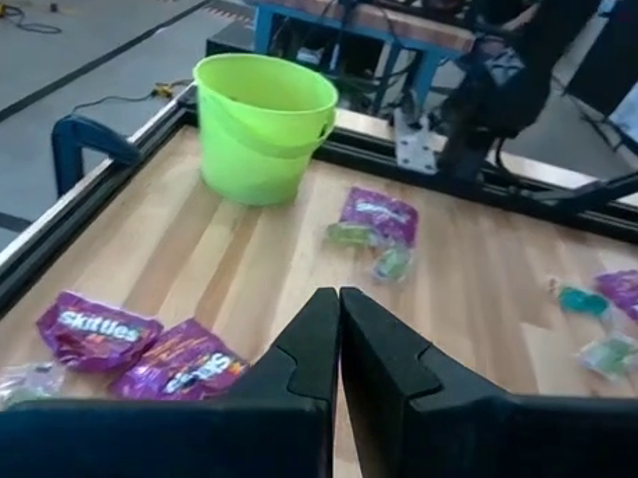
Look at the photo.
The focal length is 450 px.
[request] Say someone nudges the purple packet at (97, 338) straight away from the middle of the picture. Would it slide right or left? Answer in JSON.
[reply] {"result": "left"}
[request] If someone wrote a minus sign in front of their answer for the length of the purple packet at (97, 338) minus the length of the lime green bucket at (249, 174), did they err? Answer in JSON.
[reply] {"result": "no"}
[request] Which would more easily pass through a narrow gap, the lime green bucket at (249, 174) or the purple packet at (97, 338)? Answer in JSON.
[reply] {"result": "the purple packet"}
